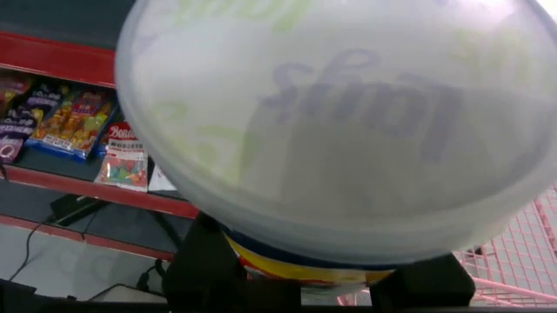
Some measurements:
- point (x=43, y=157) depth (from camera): 68.8 cm
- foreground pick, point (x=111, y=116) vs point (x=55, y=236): point (x=111, y=116)
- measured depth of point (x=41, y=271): 104.2 cm
